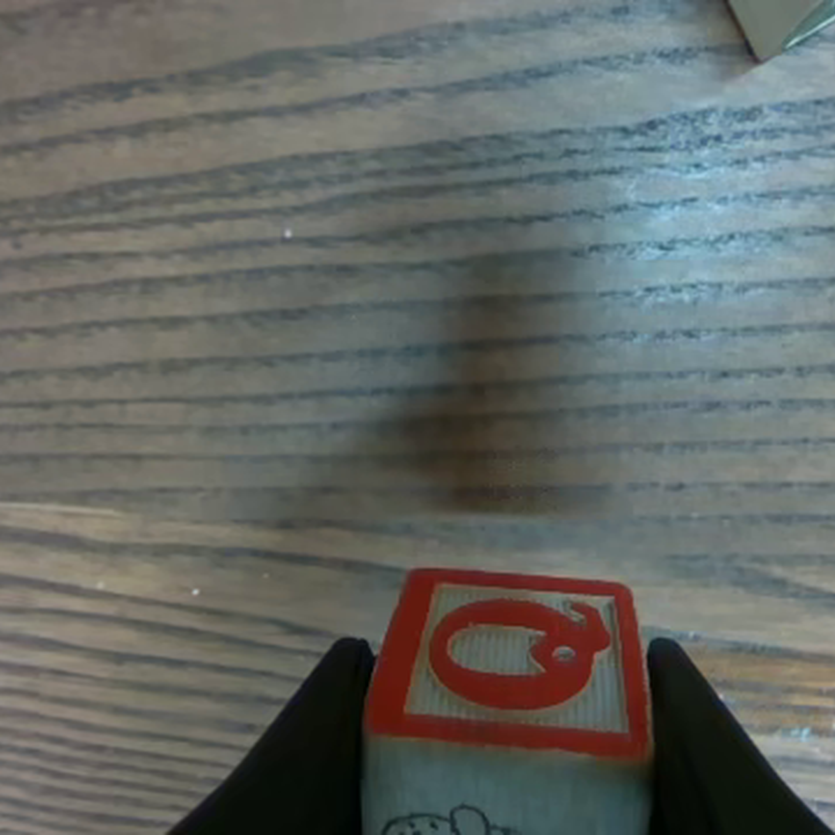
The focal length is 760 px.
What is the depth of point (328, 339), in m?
0.138
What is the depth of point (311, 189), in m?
0.135
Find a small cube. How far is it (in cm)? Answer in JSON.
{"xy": [509, 703], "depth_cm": 7.6}
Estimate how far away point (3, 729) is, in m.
0.154
